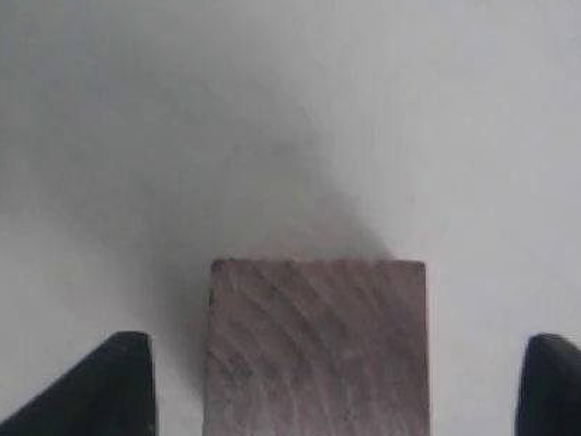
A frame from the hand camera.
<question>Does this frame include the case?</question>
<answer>no</answer>
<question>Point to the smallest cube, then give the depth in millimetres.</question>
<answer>(316, 374), 120 mm</answer>
